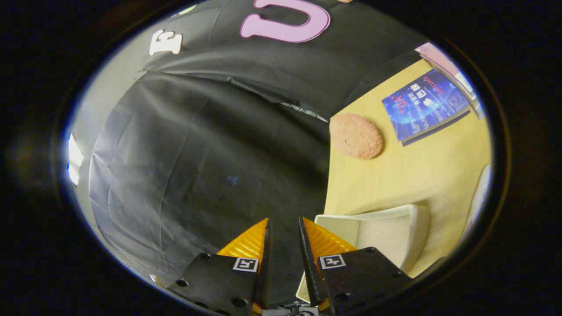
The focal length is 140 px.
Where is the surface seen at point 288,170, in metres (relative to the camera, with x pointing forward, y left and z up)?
(0.584, -0.018, -0.033)

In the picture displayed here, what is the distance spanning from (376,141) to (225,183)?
0.513m

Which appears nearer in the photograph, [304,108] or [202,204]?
[202,204]

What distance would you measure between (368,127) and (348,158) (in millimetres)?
168

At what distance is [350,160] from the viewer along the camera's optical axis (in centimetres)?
45.0

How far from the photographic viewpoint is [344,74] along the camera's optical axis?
1.492 ft

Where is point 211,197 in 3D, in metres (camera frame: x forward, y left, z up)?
(0.470, 0.267, -0.143)

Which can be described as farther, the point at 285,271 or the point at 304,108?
the point at 304,108

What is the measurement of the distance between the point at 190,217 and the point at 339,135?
1.982ft

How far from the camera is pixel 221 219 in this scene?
0.462 m

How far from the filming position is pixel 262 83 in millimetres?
567

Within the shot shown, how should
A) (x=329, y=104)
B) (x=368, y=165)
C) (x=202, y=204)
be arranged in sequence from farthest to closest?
(x=329, y=104), (x=202, y=204), (x=368, y=165)

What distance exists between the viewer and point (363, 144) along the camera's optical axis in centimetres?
31.6

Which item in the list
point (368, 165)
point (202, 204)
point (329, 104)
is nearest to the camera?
point (368, 165)

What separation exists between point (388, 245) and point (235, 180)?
0.532 metres

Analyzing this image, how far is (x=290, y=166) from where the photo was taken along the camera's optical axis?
0.593 m

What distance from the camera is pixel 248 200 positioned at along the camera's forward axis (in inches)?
20.14

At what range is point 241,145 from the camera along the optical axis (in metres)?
0.546

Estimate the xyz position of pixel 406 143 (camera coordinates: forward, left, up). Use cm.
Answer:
(26.1, -30.5, 5.8)

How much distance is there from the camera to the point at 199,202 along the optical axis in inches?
17.75

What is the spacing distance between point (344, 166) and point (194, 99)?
72.4 cm

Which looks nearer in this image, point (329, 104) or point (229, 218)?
point (229, 218)

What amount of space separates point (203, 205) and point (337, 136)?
53.0cm
